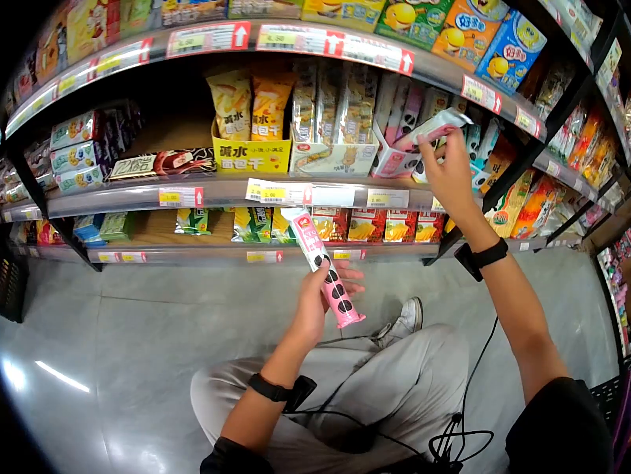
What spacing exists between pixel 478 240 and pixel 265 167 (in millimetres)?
371

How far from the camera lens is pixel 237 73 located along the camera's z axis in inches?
12.61

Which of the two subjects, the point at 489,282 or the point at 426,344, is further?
the point at 426,344

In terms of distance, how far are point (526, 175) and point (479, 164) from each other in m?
0.435

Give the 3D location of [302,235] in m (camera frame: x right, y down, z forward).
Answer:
(-0.020, -0.002, 0.367)

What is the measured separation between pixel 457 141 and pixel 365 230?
0.378 meters

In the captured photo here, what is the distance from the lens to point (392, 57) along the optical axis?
22.5cm

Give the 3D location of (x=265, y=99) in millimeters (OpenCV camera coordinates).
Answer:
(-85, -217, 337)

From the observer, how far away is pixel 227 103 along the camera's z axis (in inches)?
13.01

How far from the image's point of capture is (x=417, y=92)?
1.302ft

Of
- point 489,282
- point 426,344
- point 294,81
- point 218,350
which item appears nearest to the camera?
point 489,282

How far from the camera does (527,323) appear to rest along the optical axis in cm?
23.3

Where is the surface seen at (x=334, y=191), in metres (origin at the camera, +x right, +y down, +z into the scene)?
(0.036, -0.086, 0.447)

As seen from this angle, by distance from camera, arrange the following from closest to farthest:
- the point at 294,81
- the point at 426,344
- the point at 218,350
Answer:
1. the point at 294,81
2. the point at 426,344
3. the point at 218,350

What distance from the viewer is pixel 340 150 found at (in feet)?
1.289

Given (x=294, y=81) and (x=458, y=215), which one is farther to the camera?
(x=294, y=81)

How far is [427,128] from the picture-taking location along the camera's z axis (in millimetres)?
316

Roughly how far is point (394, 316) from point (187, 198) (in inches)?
25.37

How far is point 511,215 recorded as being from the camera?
2.366 feet

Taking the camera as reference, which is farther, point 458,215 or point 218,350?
point 218,350

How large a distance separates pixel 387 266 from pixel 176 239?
0.668 m

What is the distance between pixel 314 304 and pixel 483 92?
41.4cm

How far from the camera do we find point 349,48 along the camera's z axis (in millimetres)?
216
